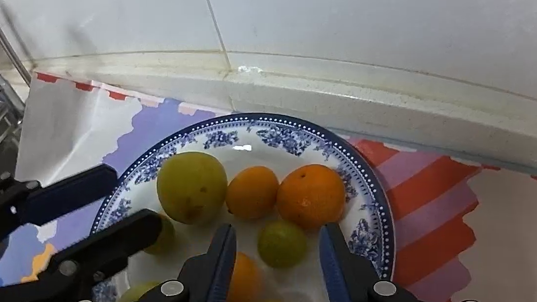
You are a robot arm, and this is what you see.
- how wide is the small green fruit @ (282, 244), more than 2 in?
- no
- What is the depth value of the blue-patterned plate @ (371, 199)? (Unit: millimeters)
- Close to 182 mm.
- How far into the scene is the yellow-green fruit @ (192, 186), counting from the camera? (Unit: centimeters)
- Roughly 17.9 cm.
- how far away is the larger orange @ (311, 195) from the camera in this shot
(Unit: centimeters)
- Around 17.0 cm.
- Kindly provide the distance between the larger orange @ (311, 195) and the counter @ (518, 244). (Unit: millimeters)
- That's roughly 146 mm.
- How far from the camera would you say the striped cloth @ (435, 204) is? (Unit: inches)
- Its depth is about 7.1 in.
